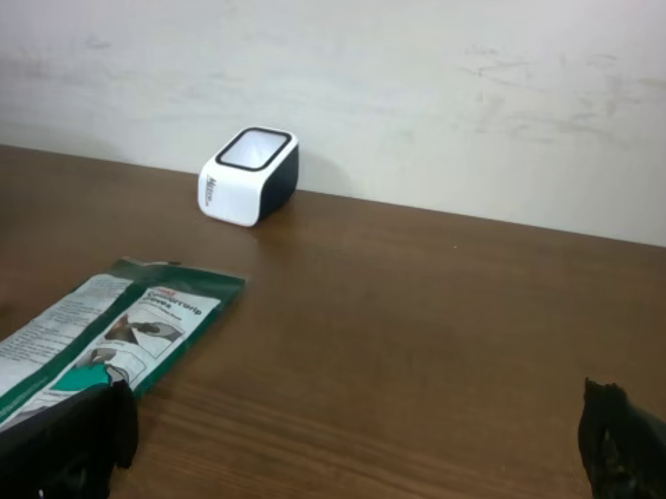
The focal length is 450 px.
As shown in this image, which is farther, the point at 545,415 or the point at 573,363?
the point at 573,363

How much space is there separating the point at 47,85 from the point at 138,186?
0.240 metres

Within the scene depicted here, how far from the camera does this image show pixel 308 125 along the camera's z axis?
2.035 feet

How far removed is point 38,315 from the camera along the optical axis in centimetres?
38.5

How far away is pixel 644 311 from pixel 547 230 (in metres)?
0.174

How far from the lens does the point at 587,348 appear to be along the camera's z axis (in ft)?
1.251

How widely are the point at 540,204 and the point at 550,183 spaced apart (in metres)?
0.030

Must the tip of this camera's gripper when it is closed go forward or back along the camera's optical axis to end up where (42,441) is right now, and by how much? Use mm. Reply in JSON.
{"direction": "back", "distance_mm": 22}

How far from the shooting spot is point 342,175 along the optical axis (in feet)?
2.106

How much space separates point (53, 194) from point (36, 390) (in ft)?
1.302

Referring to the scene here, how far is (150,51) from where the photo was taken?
24.94 inches

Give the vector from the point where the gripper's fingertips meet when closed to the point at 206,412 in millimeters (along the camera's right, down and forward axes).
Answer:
(-88, 75, 210)

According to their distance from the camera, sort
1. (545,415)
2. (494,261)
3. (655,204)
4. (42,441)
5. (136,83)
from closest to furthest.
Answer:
1. (42,441)
2. (545,415)
3. (494,261)
4. (655,204)
5. (136,83)

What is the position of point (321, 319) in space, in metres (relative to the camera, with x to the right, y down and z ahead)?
(-0.010, 0.062, 0.400)

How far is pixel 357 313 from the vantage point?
40.9cm

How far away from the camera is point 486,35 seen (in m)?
0.514

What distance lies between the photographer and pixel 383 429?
29.9 centimetres

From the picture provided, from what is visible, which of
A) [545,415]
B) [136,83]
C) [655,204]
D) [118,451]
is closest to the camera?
[118,451]

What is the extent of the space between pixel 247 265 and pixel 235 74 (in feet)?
0.967

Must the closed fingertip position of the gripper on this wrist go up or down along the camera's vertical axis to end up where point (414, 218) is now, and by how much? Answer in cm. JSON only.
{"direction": "up", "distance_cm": 7.6}

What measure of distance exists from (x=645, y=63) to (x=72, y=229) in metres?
0.672

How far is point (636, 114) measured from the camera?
0.508 meters

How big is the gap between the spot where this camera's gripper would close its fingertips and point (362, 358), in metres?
0.270

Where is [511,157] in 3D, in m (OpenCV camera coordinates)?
(0.228, -0.118, 0.567)

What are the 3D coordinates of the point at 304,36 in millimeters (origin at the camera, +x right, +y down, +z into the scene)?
(-36, -270, 569)

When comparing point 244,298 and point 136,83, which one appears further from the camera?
point 136,83

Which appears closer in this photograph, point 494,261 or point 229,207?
point 494,261
